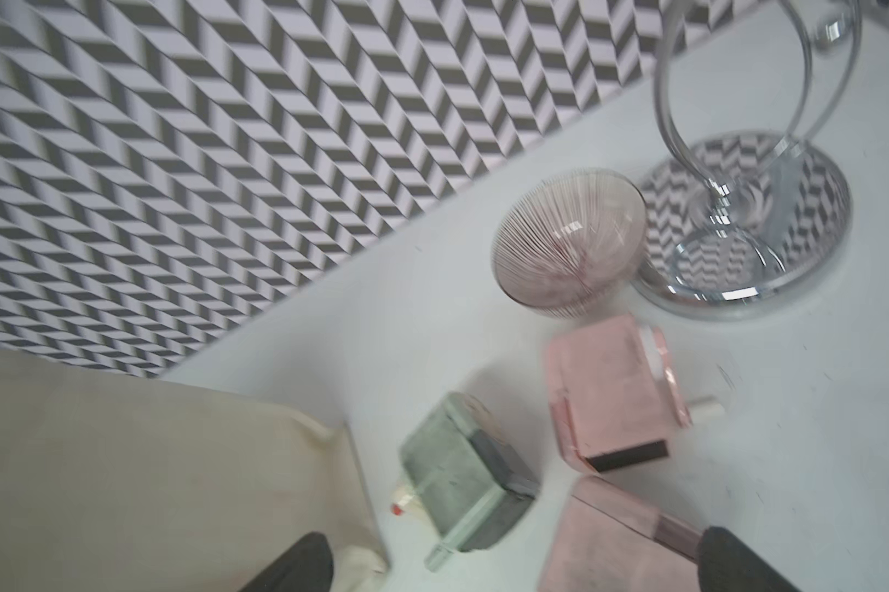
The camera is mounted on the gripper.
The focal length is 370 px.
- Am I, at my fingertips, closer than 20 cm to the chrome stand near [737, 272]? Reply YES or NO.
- NO
